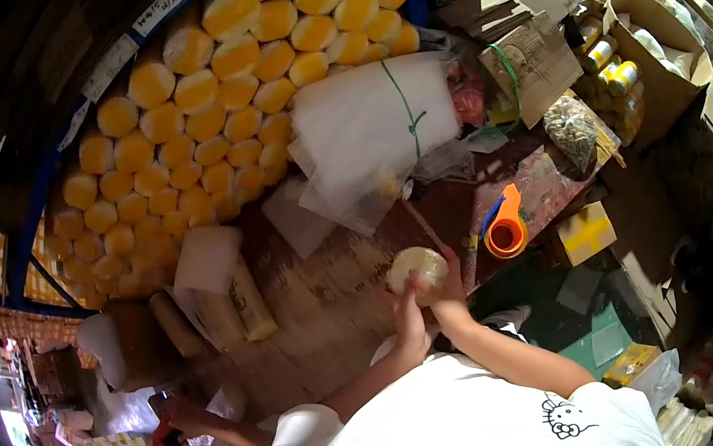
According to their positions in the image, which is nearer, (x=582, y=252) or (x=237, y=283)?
(x=237, y=283)

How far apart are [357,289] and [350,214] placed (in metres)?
0.182

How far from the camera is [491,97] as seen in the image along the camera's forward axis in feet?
2.214

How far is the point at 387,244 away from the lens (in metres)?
0.693

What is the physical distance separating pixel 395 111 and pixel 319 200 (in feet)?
0.843

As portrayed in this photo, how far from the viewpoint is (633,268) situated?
34.63 inches

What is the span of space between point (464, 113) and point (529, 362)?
591 millimetres

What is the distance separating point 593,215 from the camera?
2.907 feet

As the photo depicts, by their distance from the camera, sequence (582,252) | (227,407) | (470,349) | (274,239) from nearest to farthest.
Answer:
(470,349)
(227,407)
(274,239)
(582,252)

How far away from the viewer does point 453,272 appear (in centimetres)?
41.0

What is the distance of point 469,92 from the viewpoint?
657mm

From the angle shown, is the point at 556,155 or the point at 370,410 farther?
the point at 556,155

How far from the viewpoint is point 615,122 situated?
0.840 metres

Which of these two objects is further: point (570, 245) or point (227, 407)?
point (570, 245)

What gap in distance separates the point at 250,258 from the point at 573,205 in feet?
4.601

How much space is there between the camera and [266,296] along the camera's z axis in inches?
30.03

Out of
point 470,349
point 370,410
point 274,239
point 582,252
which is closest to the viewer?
point 370,410

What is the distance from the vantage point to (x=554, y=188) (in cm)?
60.5

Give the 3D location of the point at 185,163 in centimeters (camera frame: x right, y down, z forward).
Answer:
(-39.4, -13.4, 57.0)

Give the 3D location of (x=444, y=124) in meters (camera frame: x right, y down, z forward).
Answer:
(0.200, -0.230, 0.629)

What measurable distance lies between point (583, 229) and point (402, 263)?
3.115 ft

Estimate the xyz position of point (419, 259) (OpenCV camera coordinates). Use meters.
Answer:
(0.093, 0.055, 0.420)

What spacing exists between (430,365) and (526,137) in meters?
0.618
